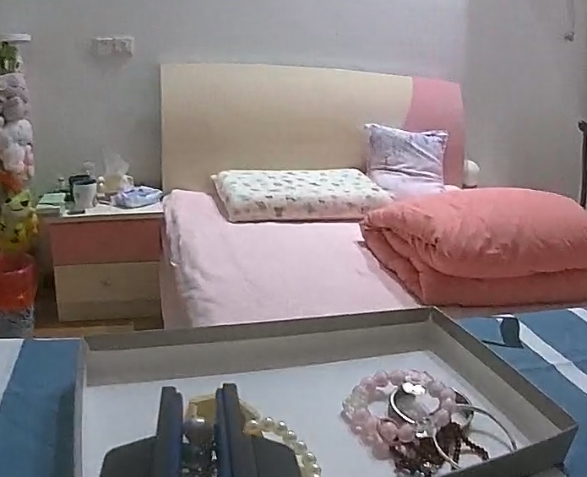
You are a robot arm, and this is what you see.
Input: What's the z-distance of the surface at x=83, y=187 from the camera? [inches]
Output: 75.7 inches from the camera.
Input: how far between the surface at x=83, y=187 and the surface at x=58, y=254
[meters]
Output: Just about 0.285 meters.
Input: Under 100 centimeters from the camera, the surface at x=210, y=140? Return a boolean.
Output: false
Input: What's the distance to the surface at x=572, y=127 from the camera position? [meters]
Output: The depth is 2.798 meters.
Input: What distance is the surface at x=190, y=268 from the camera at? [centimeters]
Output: The depth is 145.1 centimeters.
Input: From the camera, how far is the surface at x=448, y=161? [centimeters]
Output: I'd estimate 247.1 centimeters.
